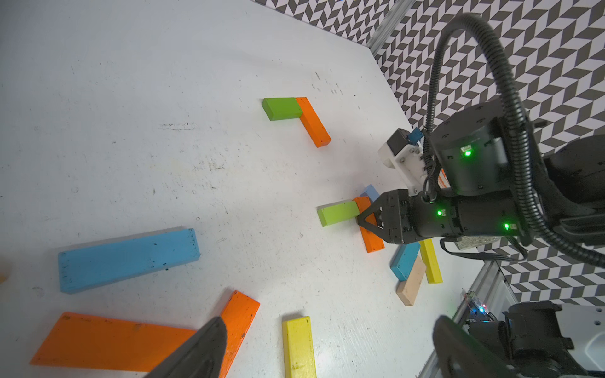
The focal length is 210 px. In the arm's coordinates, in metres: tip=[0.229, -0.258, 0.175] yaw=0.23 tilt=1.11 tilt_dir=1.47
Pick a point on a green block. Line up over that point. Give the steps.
Green block: pixel (282, 108)
Going straight down, the gripper lands at: (238, 330)
Gap right in the image ≈ 0.012 m
Gap up in the image ≈ 0.296 m
Image right, in the arm's axes = (cos(yaw), sin(yaw)) = (cos(0.23), sin(0.23)) = (0.974, 0.228)
Image up, in the arm's axes = (-sin(yaw), cos(yaw)) = (-0.228, 0.974)
Move = gap right × image right + gap up × image up = 0.012 × (0.974, 0.228) + 0.296 × (-0.228, 0.974) = (-0.056, 0.291) m
Target = tip + move = (0.229, -0.258) + (-0.056, 0.291) = (0.173, 0.033) m
Length of the move = √((-0.056)² + 0.291²) = 0.296 m
Lined up already (within 0.02 m)? 0.296 ≥ 0.02, so no
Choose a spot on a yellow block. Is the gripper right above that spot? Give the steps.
Yellow block: pixel (299, 356)
Going straight down, the gripper lands at: (238, 330)
Gap right in the image ≈ 0.066 m
Gap up in the image ≈ -0.022 m
Image right, in the arm's axes = (cos(yaw), sin(yaw)) = (cos(0.23), sin(0.23)) = (0.974, 0.228)
Image up, in the arm's axes = (-sin(yaw), cos(yaw)) = (-0.228, 0.974)
Move = gap right × image right + gap up × image up = 0.066 × (0.974, 0.228) + (-0.022) × (-0.228, 0.974) = (0.069, -0.006) m
Target = tip + move = (0.229, -0.258) + (0.069, -0.006) = (0.298, -0.264) m
Length of the move = √(0.069² + (-0.006)²) = 0.069 m
Lined up (within 0.02 m)? 0.069 ≥ 0.02, so no
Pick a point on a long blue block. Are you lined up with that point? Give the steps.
Long blue block: pixel (93, 266)
Going straight down, the gripper lands at: (238, 330)
Gap right in the image ≈ -0.118 m
Gap up in the image ≈ 0.039 m
Image right, in the arm's axes = (cos(yaw), sin(yaw)) = (cos(0.23), sin(0.23)) = (0.974, 0.228)
Image up, in the arm's axes = (-sin(yaw), cos(yaw)) = (-0.228, 0.974)
Move = gap right × image right + gap up × image up = -0.118 × (0.974, 0.228) + 0.039 × (-0.228, 0.974) = (-0.124, 0.011) m
Target = tip + move = (0.229, -0.258) + (-0.124, 0.011) = (0.105, -0.247) m
Length of the move = √((-0.124)² + 0.011²) = 0.124 m
Lined up (within 0.02 m)? 0.124 ≥ 0.02, so no
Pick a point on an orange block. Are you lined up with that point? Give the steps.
Orange block: pixel (309, 118)
Going straight down, the gripper lands at: (238, 330)
Gap right in the image ≈ 0.063 m
Gap up in the image ≈ 0.305 m
Image right, in the arm's axes = (cos(yaw), sin(yaw)) = (cos(0.23), sin(0.23)) = (0.974, 0.228)
Image up, in the arm's axes = (-sin(yaw), cos(yaw)) = (-0.228, 0.974)
Move = gap right × image right + gap up × image up = 0.063 × (0.974, 0.228) + 0.305 × (-0.228, 0.974) = (-0.008, 0.311) m
Target = tip + move = (0.229, -0.258) + (-0.008, 0.311) = (0.221, 0.053) m
Length of the move = √((-0.008)² + 0.311²) = 0.311 m
Lined up (within 0.02 m)? 0.311 ≥ 0.02, so no
